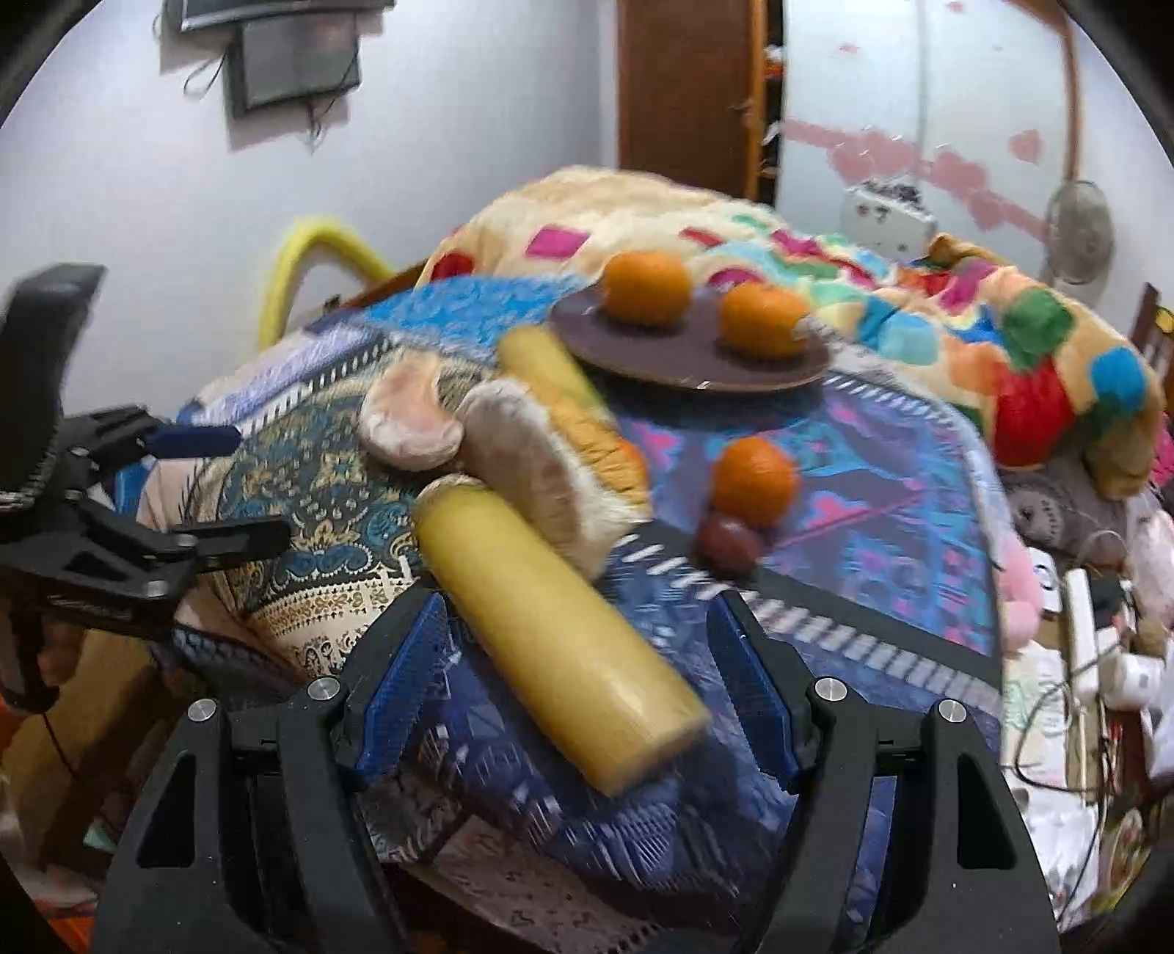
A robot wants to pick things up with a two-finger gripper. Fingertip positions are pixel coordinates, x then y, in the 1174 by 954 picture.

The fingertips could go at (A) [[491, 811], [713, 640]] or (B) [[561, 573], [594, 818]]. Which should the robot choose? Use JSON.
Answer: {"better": "A", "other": "blocked"}

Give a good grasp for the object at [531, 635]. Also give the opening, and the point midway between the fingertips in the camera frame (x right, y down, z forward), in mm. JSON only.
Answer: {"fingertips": [[480, 717], [627, 611]], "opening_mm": 56, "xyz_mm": [-5, 52, 127]}

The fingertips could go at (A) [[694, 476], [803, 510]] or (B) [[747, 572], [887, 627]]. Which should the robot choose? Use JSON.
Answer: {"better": "A", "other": "misses"}

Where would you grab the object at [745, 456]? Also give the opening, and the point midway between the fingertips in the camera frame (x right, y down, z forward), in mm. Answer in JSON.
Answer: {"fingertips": [[679, 499], [809, 535]], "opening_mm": 55, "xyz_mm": [68, 12, 169]}

